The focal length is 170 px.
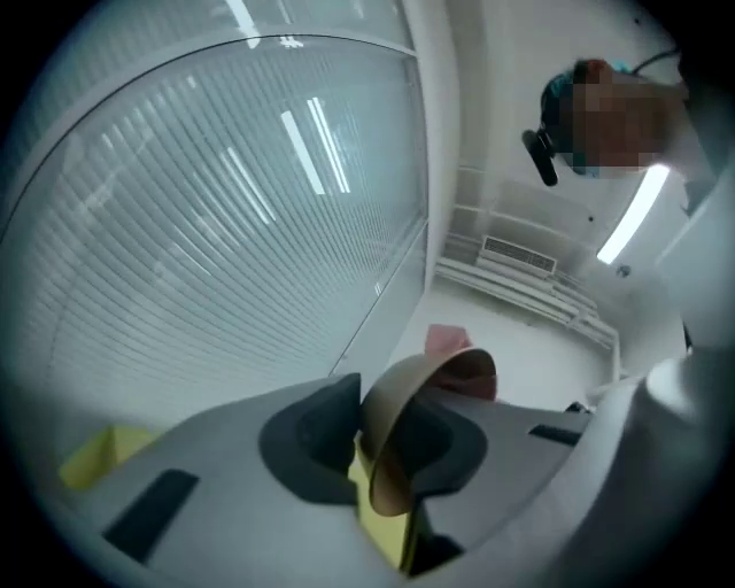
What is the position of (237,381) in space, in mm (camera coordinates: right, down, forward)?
(-368, 252, 388)

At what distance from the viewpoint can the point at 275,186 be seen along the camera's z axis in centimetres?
32.1

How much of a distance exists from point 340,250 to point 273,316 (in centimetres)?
30.6

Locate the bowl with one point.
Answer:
[388,397]

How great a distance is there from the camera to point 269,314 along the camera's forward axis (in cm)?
43.1

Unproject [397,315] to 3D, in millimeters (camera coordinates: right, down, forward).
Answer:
(252, 191, 1435)

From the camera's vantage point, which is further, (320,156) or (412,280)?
(412,280)

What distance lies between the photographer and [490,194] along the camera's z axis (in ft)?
5.198

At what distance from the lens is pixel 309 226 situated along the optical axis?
445mm

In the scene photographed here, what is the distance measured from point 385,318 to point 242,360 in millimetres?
917

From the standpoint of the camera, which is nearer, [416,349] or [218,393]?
[218,393]

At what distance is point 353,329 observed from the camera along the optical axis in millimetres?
851

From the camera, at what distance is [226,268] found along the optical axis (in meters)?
0.300

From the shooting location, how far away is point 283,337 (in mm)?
497

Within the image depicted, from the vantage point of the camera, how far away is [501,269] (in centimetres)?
165.0

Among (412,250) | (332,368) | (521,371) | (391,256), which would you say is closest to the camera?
(332,368)

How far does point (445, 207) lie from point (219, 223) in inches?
69.85

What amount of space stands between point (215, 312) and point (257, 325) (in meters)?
0.122
